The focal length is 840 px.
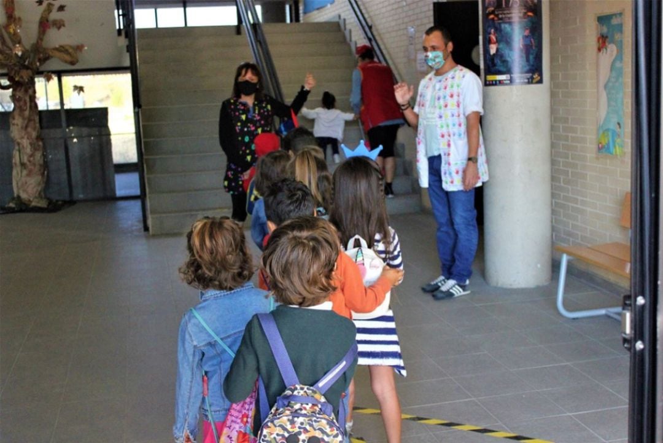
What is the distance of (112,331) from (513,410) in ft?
9.28

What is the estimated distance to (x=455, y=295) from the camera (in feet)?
19.4

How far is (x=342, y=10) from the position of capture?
12.5m

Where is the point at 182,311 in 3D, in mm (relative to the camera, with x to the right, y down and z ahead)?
(-1067, 643, 6000)

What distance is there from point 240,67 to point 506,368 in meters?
3.12

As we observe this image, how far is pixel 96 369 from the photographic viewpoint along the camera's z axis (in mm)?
4836

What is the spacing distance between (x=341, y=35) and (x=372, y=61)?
294 cm

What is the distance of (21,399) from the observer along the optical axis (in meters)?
4.43

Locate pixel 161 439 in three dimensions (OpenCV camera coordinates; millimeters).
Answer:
(-780, 998, 3844)

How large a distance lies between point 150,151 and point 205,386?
25.9 feet

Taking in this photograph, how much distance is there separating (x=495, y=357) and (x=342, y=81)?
7396 millimetres

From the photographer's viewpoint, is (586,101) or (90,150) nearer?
(586,101)

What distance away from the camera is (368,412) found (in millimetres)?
4016

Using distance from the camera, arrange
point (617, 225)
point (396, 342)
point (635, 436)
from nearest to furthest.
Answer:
point (635, 436) < point (396, 342) < point (617, 225)

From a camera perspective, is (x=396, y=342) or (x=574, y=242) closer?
(x=396, y=342)

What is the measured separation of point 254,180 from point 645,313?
320 centimetres

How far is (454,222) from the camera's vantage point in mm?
5918

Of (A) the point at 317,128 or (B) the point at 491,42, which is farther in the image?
(A) the point at 317,128

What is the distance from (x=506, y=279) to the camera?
605 centimetres

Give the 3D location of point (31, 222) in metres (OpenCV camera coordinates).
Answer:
(-3.74, 0.02, 10.42)

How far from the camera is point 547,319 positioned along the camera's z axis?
530 centimetres

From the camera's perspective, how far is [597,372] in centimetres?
439

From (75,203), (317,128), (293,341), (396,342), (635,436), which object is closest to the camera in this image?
(635,436)
